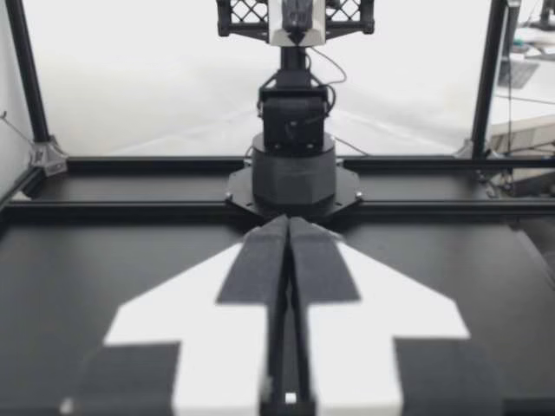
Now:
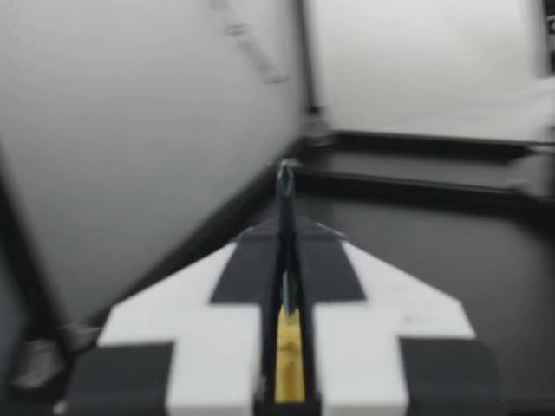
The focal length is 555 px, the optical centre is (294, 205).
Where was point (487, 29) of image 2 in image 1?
[199, 58]
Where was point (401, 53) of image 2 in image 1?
[124, 81]
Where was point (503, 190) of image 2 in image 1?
[221, 201]
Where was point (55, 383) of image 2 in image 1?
out of view
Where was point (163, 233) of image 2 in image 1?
out of view
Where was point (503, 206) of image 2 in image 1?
[222, 216]
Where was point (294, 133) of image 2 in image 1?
[25, 163]
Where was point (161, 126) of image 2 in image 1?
out of view
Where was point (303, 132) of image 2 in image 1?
[34, 162]
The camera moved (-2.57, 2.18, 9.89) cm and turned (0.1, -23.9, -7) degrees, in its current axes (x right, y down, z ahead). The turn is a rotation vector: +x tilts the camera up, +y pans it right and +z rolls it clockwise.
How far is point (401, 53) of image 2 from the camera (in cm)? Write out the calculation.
Match in image 1: (124, 81)
Lens distortion: small
Corrected for the turn = (124, 81) rotated by (-0.1, 23.9, 7) degrees = (376, 81)
Shift in y = 81 - 53 = 28 px
Pixels from centre = 81 - 205 = -124 px
Depth = (focal length · move down - pixels from centre · move ahead) / shift = (555 · 2.18 - (-124) · 9.89) / 28 = (1209.9 - (-1226.36)) / 28 = 2436.26 / 28 = 87.0 cm
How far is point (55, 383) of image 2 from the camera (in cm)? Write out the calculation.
Match in image 1: out of view, so can't triangulate
Estimated depth ≈ 44.1 cm
